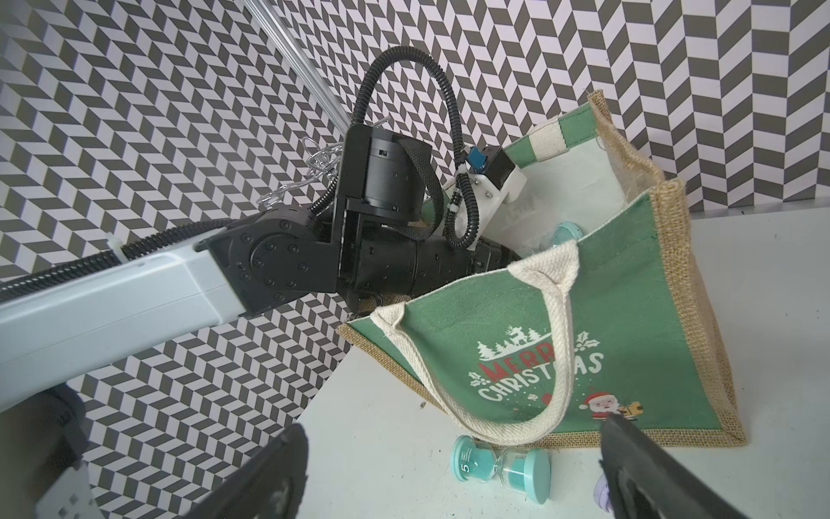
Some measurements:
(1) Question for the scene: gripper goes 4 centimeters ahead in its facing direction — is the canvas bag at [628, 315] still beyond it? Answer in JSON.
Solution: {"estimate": true}
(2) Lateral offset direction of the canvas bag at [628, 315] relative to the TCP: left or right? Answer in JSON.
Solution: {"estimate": "right"}
